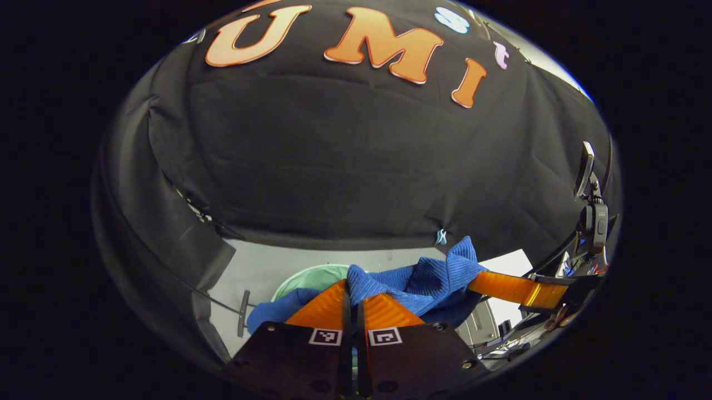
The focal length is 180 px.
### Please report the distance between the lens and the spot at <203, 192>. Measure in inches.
around 26.2in

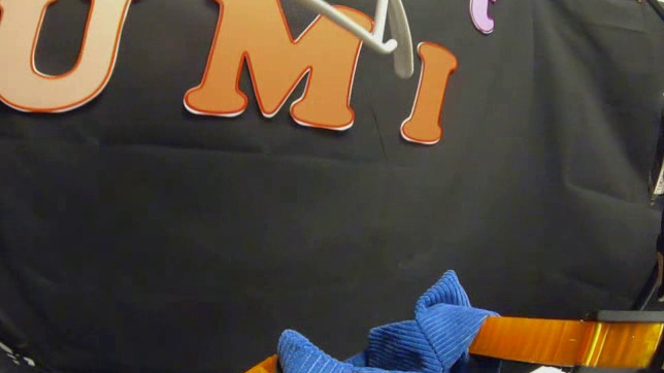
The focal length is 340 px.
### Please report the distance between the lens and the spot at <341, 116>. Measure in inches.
around 25.0in

